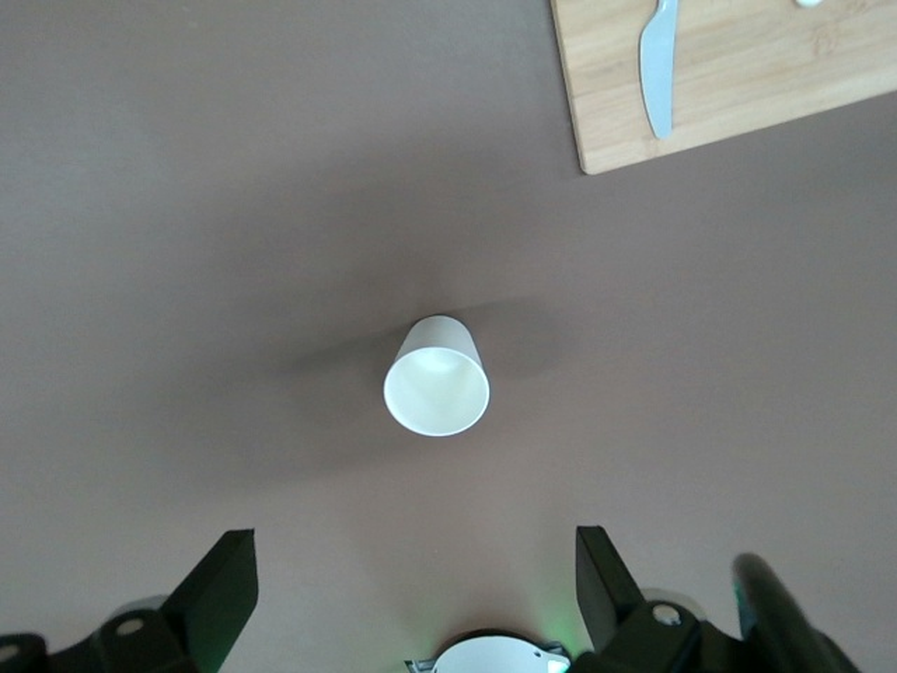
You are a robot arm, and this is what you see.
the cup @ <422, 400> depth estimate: 42 centimetres.
